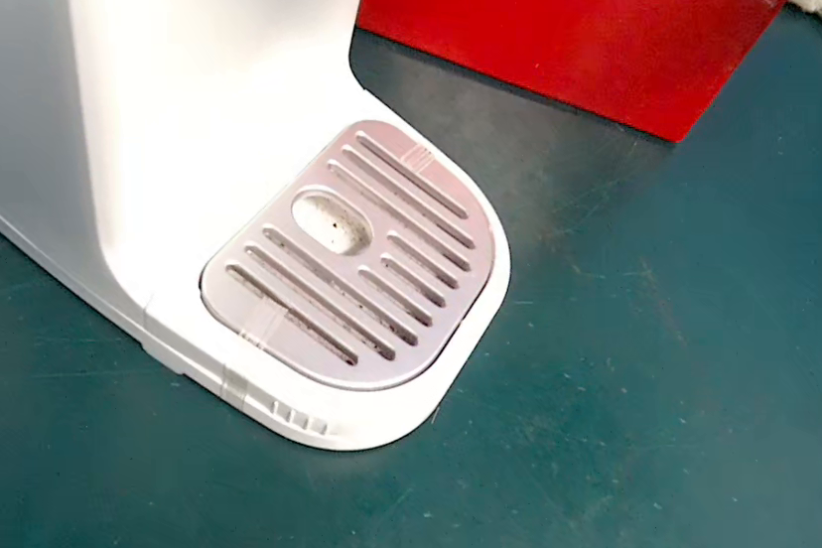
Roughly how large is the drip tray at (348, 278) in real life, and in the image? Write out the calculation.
Physical size ~ 6.7 cm
Edges: (285, 191), (440, 352)
Apparent size = sqrt((440 - 285)**2 + (352 - 191)**2) = 223 px
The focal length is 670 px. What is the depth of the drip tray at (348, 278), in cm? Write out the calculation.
Depth = focal length * physical size / apparent size = 670 * 6.7 / 223 = 20.1 cm
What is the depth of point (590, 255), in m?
0.258
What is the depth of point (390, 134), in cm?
22.7
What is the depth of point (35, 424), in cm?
17.6
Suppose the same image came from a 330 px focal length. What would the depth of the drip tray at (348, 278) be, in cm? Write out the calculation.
Depth = focal length * physical size / apparent size = 330 * 6.7 / 223 = 9.9 cm
